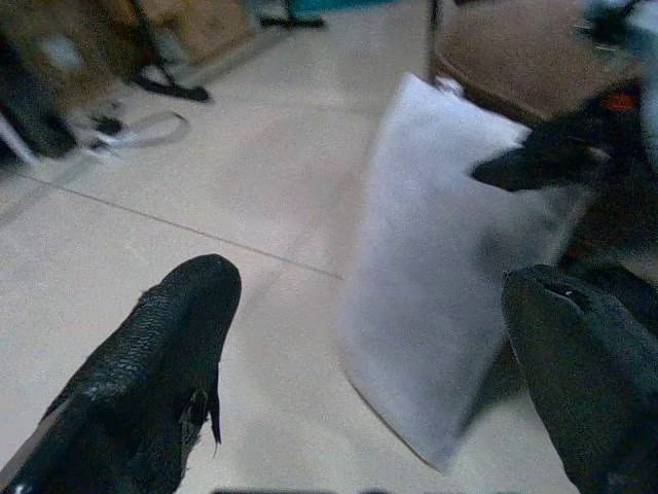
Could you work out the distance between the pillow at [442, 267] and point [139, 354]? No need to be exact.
38 cm.
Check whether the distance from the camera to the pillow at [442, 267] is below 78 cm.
Yes.
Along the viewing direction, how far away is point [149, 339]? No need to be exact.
6 cm.
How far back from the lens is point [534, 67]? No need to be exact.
40 cm.
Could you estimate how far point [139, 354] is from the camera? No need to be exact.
6 cm.
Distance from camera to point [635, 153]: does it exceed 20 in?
No.
